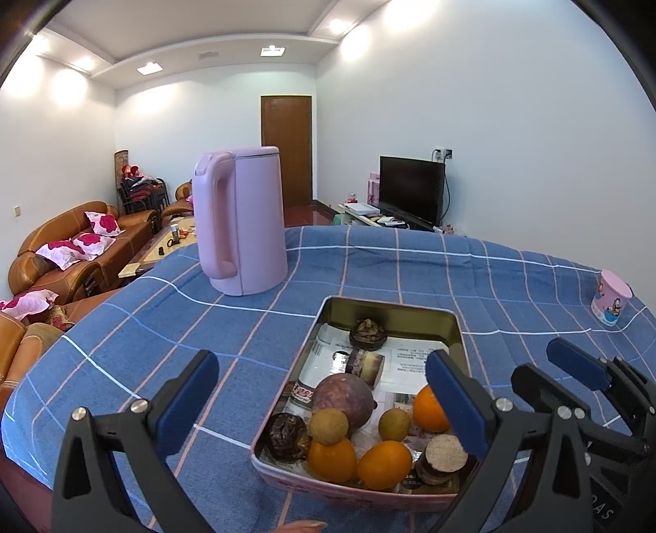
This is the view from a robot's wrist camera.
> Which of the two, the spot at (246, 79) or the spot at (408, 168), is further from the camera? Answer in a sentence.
My answer is the spot at (246, 79).
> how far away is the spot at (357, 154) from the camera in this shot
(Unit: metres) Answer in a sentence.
I'd say 2.68 meters.
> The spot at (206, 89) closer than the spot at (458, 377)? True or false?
false
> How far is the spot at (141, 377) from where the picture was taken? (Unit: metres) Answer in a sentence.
The depth is 0.21 meters.
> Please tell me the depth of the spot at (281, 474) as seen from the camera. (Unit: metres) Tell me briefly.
0.11 meters from the camera.
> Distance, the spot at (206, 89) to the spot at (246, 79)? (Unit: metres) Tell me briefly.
Close to 0.68 meters.
